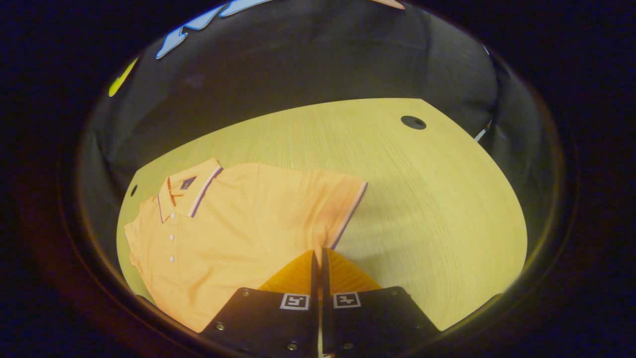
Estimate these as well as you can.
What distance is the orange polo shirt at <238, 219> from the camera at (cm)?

17.4 centimeters

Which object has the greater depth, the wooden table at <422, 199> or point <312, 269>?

the wooden table at <422, 199>

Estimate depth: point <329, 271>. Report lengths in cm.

9.6 centimeters

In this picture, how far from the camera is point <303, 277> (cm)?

9.0 centimeters

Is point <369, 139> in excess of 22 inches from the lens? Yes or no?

no

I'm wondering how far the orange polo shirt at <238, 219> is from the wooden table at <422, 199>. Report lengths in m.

0.220 meters

